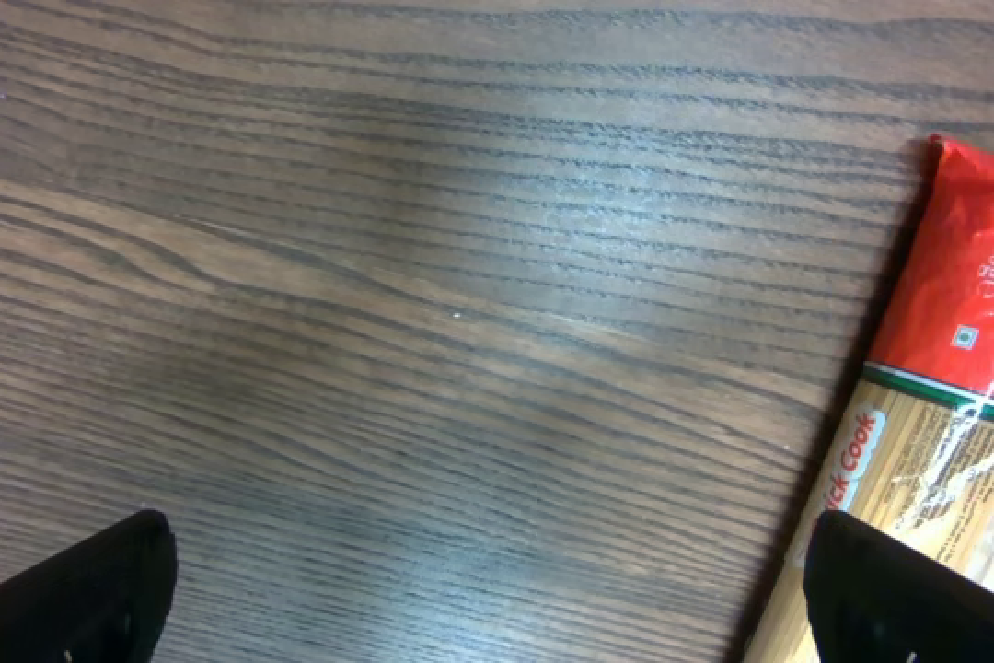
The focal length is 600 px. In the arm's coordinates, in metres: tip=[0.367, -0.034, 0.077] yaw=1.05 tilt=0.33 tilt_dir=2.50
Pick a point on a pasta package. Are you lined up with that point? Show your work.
Pasta package: at (947, 459)
Going straight down, the gripper lands at: (467, 412)
Gap right in the picture ≈ 0.133 m
Gap up in the picture ≈ -0.009 m
Picture right, in the arm's axes = (cos(yaw), sin(yaw)) = (cos(1.05), sin(1.05)) = (0.498, 0.867)
Picture up, in the arm's axes = (-sin(yaw), cos(yaw)) = (-0.867, 0.498)
Move = gap right · picture right + gap up · picture up = 0.133 · (0.498, 0.867) + (-0.009) · (-0.867, 0.498) = (0.074, 0.111) m
New position = tip + move = (0.367, -0.034) + (0.074, 0.111) = (0.441, 0.077) m
Length of the move = √(0.074² + 0.111²) = 0.133 m
Lined up (within 0.02 m)? 0.133 ≥ 0.02, so no
